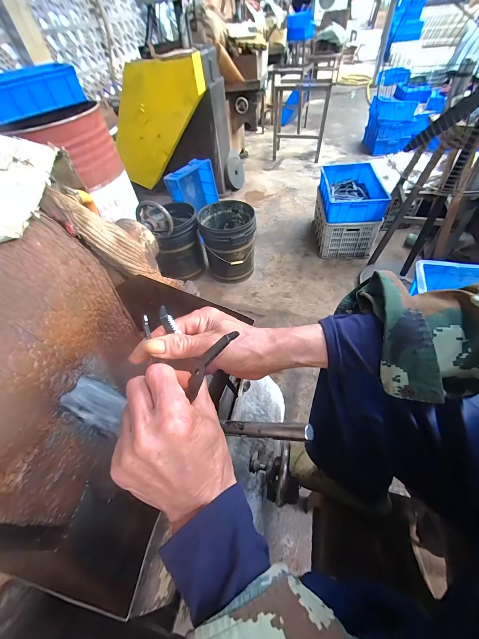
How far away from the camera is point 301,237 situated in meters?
2.224

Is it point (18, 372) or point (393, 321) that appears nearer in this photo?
point (393, 321)

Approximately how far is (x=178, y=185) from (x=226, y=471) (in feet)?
6.908

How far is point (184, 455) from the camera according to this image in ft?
0.614

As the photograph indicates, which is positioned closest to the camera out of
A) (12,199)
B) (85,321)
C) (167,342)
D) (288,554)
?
(167,342)

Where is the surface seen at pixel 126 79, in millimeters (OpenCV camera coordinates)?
(-818, -1733, 1903)

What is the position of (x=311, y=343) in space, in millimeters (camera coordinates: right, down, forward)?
(75, 25, 273)

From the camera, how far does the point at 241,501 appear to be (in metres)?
0.206

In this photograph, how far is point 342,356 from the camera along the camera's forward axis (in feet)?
0.913

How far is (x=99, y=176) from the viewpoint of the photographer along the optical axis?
1579 millimetres

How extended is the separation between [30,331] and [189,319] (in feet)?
0.881

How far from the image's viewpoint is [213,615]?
0.524 feet

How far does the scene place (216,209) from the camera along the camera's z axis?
1.808m

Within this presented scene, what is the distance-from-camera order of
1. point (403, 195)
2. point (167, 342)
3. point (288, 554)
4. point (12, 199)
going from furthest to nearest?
point (403, 195), point (288, 554), point (12, 199), point (167, 342)

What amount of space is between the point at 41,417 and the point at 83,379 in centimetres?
7.7

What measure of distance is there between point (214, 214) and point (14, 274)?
5.237 ft

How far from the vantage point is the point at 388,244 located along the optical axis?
2097 mm

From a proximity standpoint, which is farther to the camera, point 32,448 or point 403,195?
point 403,195

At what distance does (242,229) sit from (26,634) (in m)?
1.575

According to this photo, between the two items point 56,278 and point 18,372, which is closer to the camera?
point 18,372

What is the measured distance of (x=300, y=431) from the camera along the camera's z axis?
0.286 m

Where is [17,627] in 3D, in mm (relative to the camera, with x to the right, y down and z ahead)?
(-301, 418, 358)

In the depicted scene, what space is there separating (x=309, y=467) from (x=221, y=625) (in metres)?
0.565
